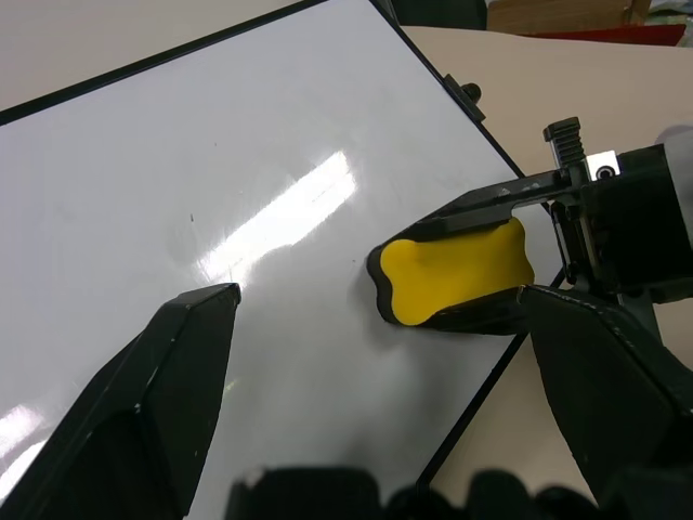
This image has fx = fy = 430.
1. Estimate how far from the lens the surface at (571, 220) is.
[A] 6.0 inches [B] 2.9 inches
A
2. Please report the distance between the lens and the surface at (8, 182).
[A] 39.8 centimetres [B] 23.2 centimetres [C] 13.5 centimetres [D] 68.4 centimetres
C
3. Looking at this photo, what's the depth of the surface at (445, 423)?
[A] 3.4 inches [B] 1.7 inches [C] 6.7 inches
C
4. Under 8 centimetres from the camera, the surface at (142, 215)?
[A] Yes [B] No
B
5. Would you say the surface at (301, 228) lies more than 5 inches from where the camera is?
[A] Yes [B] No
A
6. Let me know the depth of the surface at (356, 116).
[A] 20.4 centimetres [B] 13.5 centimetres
A
